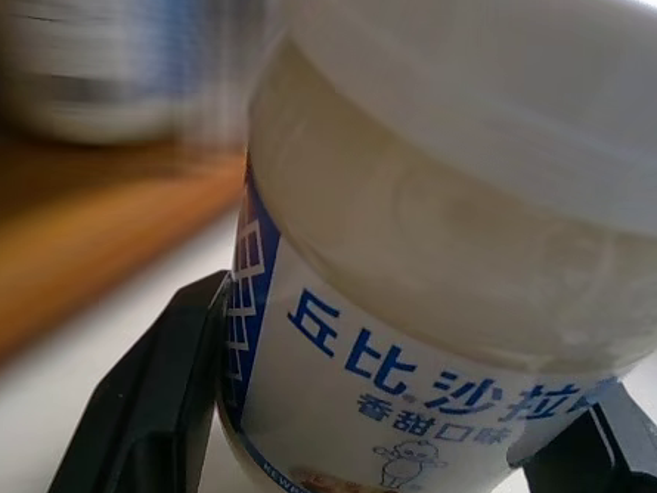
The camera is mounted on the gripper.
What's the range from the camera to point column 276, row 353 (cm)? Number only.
7
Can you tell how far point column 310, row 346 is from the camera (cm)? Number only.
6
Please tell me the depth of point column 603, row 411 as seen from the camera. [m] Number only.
0.08
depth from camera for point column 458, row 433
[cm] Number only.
7
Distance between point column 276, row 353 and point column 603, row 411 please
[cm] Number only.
4
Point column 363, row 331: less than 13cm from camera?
yes
